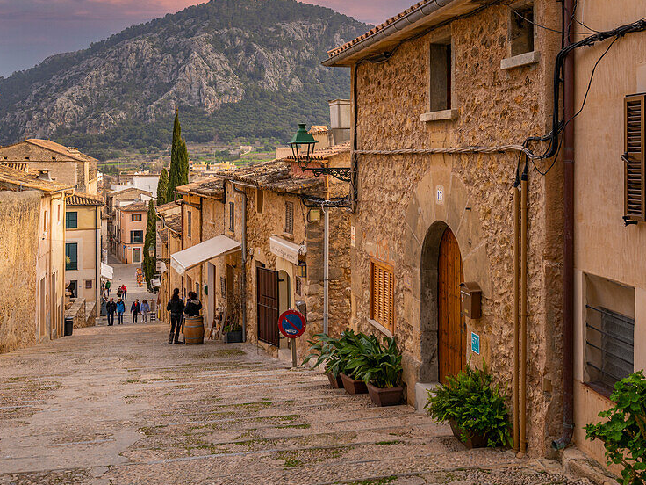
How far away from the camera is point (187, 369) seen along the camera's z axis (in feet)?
45.8

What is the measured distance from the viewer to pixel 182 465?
6623 millimetres

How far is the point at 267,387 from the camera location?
1113cm

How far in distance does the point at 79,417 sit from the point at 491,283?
5201mm

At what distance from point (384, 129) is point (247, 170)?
10098 mm

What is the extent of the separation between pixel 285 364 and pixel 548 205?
30.0ft

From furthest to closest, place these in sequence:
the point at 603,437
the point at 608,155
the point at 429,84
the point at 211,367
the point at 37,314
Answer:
the point at 37,314 → the point at 211,367 → the point at 429,84 → the point at 608,155 → the point at 603,437

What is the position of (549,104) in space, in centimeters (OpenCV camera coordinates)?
(196, -119, 631)

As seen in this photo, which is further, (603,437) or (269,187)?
(269,187)

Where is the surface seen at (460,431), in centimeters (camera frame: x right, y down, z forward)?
(133, 183, 720)

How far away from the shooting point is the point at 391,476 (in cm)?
605

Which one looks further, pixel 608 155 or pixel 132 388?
pixel 132 388

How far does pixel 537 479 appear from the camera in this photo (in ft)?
19.4

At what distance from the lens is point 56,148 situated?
56.3 meters

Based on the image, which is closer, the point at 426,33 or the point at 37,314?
the point at 426,33

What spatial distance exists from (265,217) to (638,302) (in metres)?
12.6

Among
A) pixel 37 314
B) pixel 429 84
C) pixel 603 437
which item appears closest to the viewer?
pixel 603 437

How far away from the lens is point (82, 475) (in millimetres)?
6346

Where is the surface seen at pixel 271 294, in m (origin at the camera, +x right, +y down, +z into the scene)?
(-1.23, 1.24, 17.65)

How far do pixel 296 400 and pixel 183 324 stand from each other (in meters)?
12.4

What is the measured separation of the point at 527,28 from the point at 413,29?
2.20 meters

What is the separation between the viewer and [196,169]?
79.8 m

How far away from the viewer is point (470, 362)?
7.96 meters
